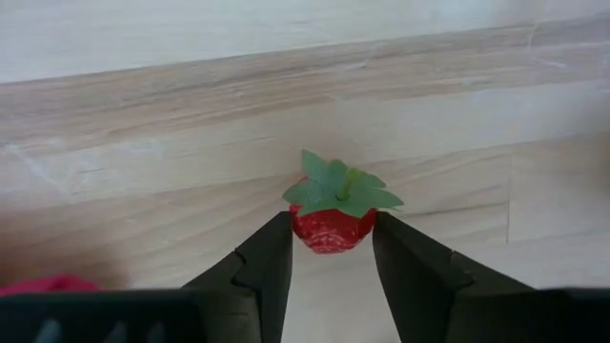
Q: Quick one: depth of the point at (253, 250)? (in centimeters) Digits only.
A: 7
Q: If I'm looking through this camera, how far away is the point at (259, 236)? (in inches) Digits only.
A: 3
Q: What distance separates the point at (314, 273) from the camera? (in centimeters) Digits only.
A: 14
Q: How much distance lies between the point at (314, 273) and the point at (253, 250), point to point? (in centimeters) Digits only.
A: 7
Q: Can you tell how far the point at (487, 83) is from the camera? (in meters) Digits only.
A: 0.12
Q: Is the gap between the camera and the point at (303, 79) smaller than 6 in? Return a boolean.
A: true
